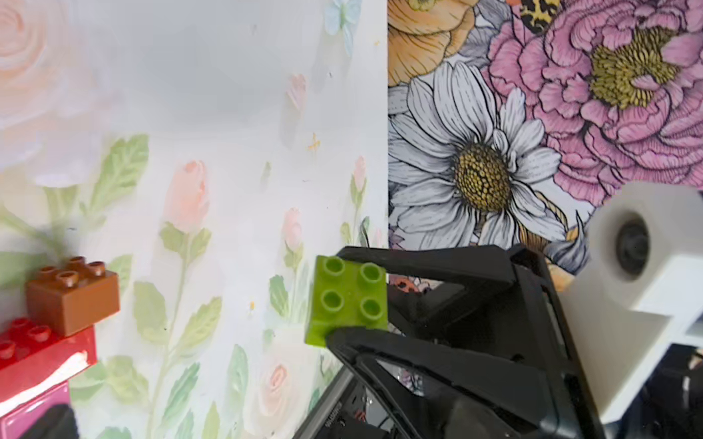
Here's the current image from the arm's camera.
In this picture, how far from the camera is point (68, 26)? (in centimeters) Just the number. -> 20.2
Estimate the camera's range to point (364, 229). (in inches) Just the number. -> 24.9
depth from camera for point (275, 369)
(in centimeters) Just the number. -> 44.5
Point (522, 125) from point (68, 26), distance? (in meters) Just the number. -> 0.644
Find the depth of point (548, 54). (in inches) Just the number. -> 26.6
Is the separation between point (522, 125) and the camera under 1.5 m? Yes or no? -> yes
